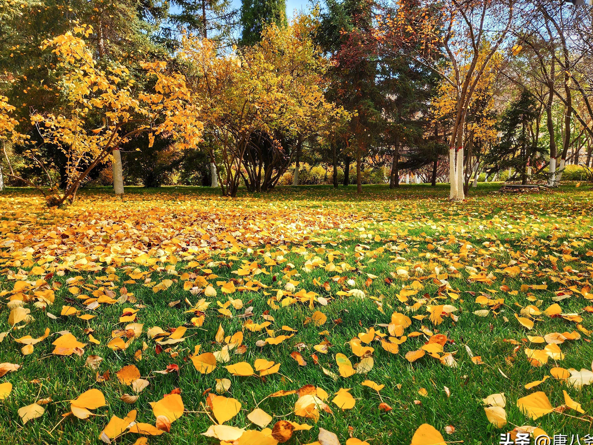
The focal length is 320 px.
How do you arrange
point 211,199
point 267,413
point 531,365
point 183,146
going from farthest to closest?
point 211,199 → point 183,146 → point 531,365 → point 267,413

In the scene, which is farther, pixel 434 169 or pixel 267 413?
pixel 434 169

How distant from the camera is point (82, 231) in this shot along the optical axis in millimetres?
4316

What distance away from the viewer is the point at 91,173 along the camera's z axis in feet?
58.7

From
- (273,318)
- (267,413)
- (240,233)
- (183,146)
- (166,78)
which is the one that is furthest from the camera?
(183,146)

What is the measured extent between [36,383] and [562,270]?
3.58m

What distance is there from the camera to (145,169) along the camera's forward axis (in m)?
20.6

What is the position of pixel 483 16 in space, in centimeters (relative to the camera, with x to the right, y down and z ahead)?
(516, -568, 897)

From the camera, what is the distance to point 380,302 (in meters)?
2.07

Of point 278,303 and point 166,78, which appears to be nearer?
point 278,303

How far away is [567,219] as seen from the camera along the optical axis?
541cm

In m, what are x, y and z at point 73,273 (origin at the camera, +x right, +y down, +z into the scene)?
(-1.87, 0.43, 2.71)

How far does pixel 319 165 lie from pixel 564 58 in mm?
18811

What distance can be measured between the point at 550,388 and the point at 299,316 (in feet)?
3.87

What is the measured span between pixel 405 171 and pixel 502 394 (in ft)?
88.4

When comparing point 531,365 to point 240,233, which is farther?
point 240,233

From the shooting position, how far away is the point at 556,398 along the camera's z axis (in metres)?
1.14

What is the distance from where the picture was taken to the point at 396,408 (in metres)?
1.15

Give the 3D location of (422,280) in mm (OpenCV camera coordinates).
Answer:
(972, 446, 2477)

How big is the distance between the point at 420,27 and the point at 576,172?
18.1 meters

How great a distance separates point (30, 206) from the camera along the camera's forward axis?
755 cm

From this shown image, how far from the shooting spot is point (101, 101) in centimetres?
535

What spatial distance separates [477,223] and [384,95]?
14245 millimetres
